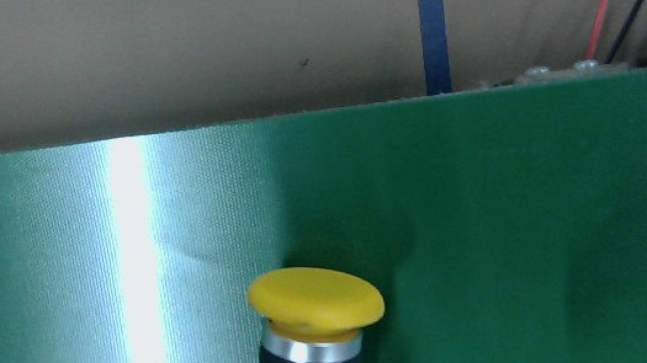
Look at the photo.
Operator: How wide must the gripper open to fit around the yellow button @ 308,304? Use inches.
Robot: ~0.9 in
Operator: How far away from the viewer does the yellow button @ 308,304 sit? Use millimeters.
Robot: ~163 mm
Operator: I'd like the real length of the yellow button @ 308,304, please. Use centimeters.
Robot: ~4.0 cm
